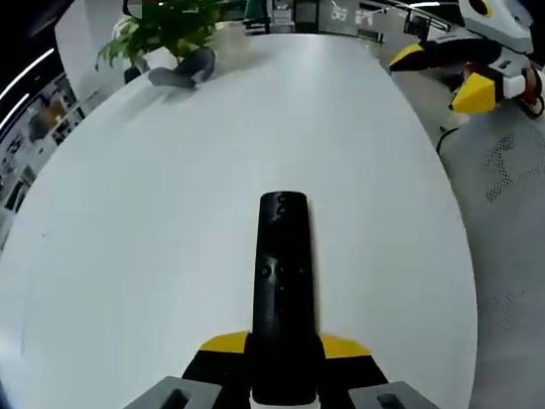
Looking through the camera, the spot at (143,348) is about 112 mm away.
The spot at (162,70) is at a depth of 313 mm.
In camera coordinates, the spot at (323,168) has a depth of 204 mm.
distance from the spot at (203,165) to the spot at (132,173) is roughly 114 mm
